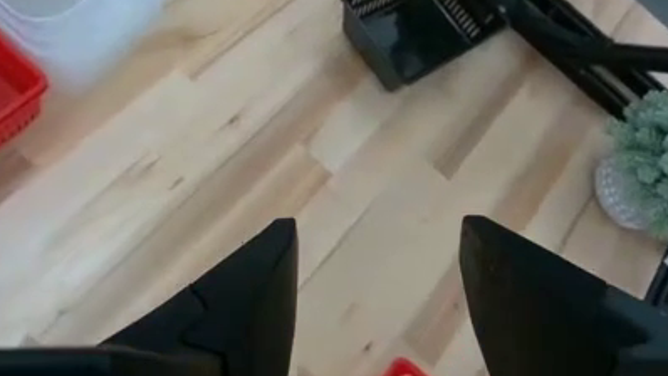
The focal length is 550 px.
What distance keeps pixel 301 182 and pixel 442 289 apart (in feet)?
0.536

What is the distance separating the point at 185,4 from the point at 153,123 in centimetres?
13.2

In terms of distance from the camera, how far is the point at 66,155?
451mm

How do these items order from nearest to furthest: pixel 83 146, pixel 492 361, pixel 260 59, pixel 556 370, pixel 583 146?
pixel 556 370 < pixel 492 361 < pixel 83 146 < pixel 260 59 < pixel 583 146

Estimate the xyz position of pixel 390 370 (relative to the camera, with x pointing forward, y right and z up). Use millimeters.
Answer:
(420, 42, -136)

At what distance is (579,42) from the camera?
606 mm

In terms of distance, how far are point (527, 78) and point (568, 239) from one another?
7.38 inches

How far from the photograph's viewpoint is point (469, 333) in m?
0.504

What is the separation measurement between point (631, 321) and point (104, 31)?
439mm

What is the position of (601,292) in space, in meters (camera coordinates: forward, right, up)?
(0.074, 0.036, -0.014)

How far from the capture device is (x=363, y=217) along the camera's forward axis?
50.9 cm

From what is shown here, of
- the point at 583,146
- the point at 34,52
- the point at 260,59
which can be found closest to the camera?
the point at 34,52

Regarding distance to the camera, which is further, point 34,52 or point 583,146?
point 583,146

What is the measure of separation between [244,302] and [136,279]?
401 mm

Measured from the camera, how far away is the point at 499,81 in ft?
1.986

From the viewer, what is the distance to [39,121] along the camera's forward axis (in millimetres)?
452

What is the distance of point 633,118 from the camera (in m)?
0.532

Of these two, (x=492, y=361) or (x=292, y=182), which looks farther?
(x=292, y=182)

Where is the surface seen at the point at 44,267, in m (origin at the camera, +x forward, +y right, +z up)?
(0.424, -0.225, -0.061)

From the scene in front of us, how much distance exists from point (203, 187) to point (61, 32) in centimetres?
16.8

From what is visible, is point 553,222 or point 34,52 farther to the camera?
point 553,222

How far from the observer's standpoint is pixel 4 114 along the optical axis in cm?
38.5

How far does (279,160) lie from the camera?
0.502m
